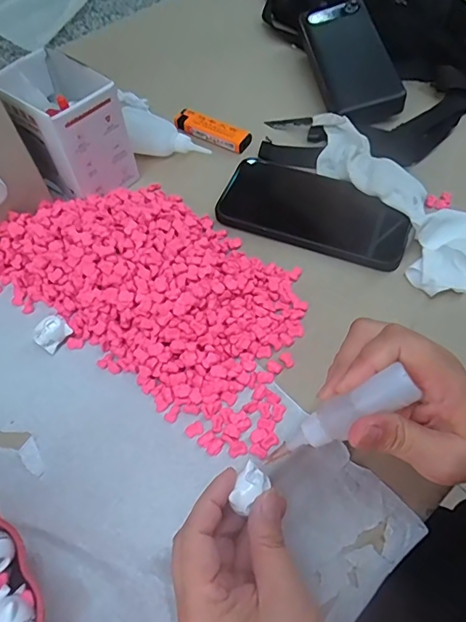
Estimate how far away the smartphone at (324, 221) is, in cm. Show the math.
Opposite edges: (223, 189), (406, 243)
True size across the line of sight ≈ 16.6 cm
Apparent size = √((406 − 223)² + (243 − 189)²) = 191 px
Focal length ≈ 470 px
Distance from the camera = focal length × true size / apparent size = 470 × 16.6 / 191 = 40.8 cm
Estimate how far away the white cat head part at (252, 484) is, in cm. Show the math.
Opposite edges: (263, 471), (232, 509)
True size across the line of sight ≈ 2.7 cm
Apparent size = √((263 − 232)² + (509 − 471)²) = 49 px
Distance from the camera = focal length × true size / apparent size = 470 × 2.7 / 49 = 25.9 cm
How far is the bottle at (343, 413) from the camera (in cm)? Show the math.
Opposite edges: (266, 459), (413, 381)
True size across the line of sight ≈ 8.6 cm
Apparent size = √((413 − 266)² + (459 − 381)²) = 166 px
Distance from the camera = focal length × true size / apparent size = 470 × 8.6 / 166 = 24.3 cm
